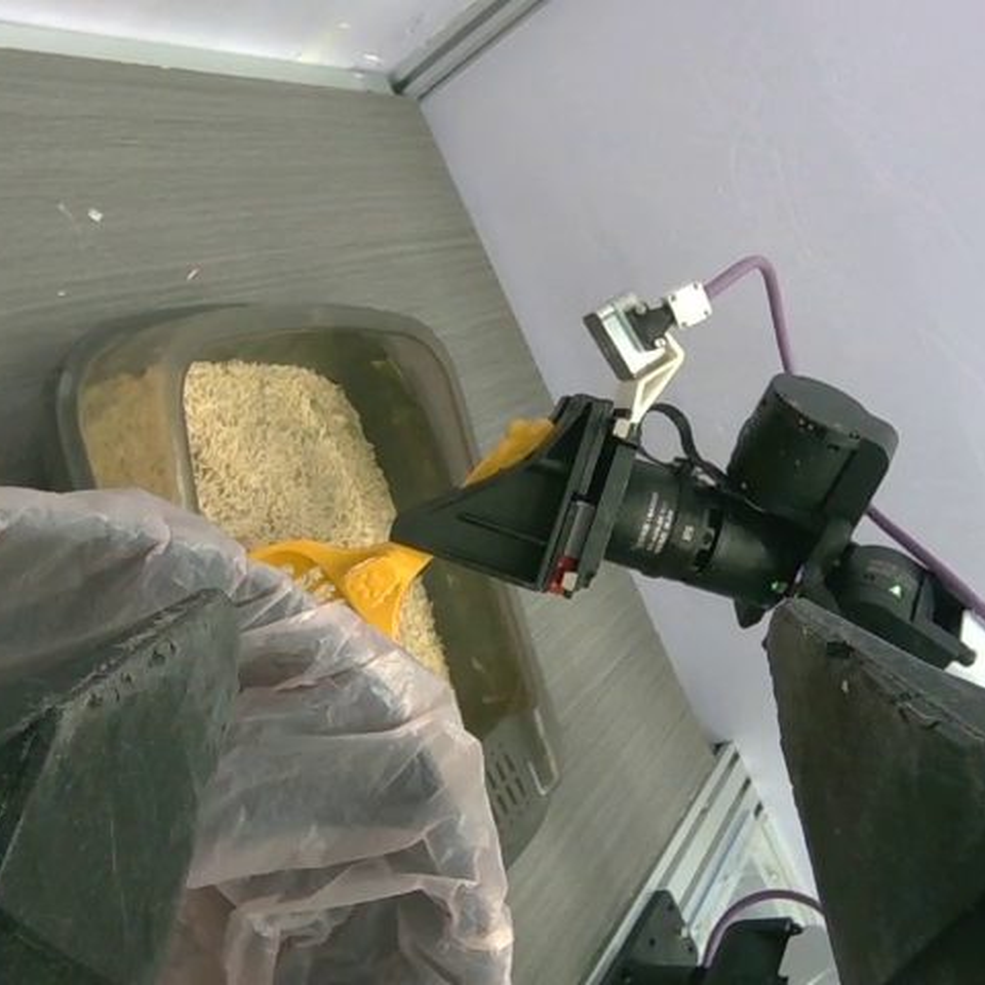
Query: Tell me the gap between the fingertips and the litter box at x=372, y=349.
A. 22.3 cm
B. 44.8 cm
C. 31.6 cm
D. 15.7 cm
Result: B. 44.8 cm
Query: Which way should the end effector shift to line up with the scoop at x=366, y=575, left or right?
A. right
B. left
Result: B. left
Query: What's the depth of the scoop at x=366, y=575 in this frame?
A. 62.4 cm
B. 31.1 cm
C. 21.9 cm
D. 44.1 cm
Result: D. 44.1 cm
